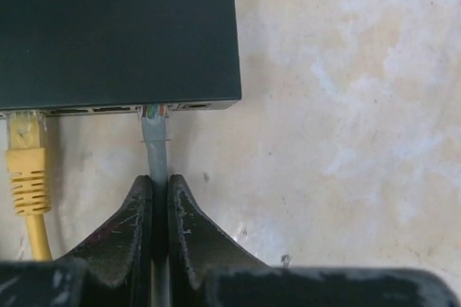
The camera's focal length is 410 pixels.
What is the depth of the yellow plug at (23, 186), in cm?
13.7
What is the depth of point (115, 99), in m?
0.131
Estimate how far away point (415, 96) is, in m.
0.166
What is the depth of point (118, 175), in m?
0.152
